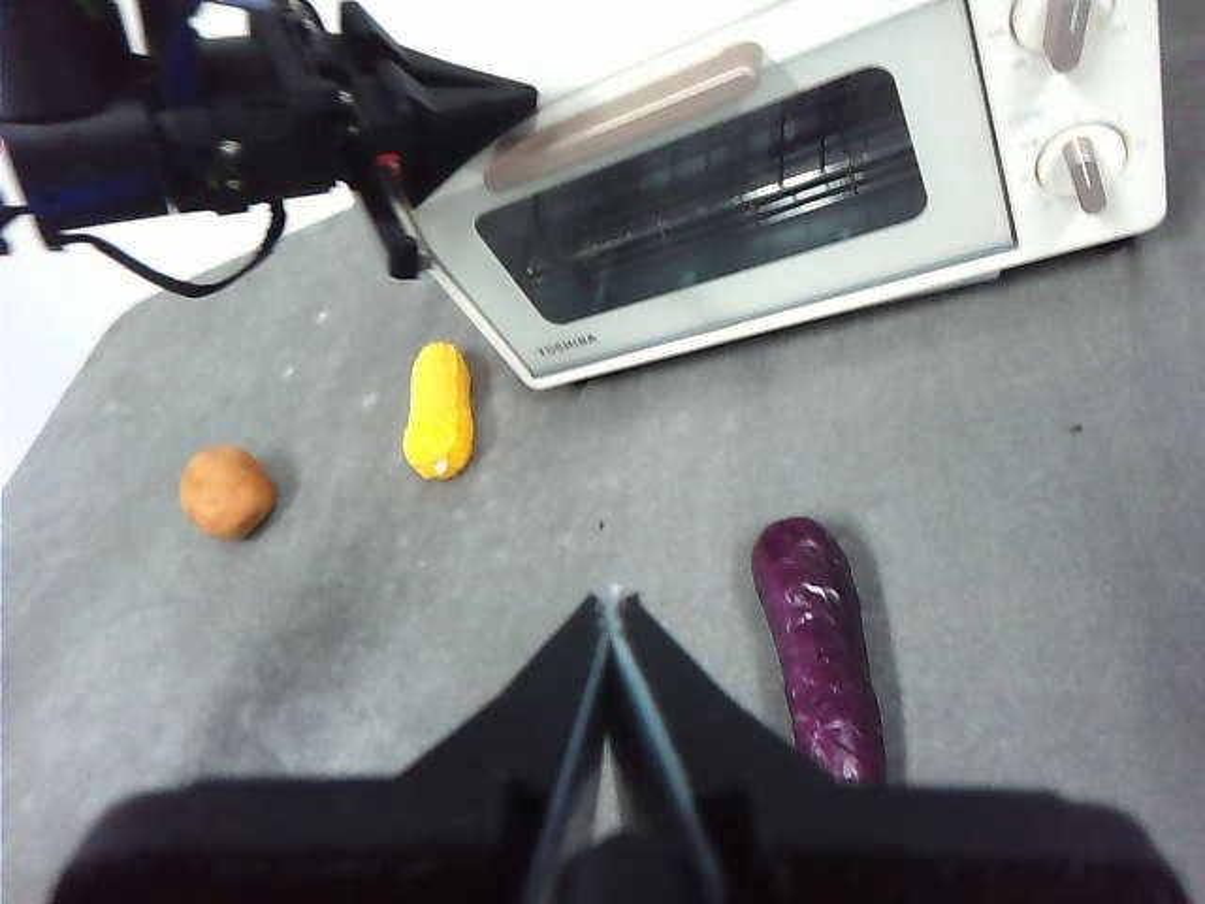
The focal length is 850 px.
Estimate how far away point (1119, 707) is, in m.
0.314
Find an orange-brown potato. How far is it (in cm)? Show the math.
Position in the image: (228, 490)
Edge pixels: (192, 457), (261, 526)
Size in pixels = √((261 − 192)² + (526 − 457)²) = 98 px
Physical size ≈ 7.3 cm
Distance = focal length × physical size ÷ size in pixels = 850 × 7.3 ÷ 98 = 63.3 cm
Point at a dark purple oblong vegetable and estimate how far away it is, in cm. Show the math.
Position in the image: (819, 645)
Edge pixels: (780, 664), (864, 642)
Size in pixels = √((864 − 780)² + (664 − 642)²) = 87 px
Physical size ≈ 3.5 cm
Distance = focal length × physical size ÷ size in pixels = 850 × 3.5 ÷ 87 = 34.2 cm
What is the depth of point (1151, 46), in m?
0.334
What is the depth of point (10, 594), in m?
0.761
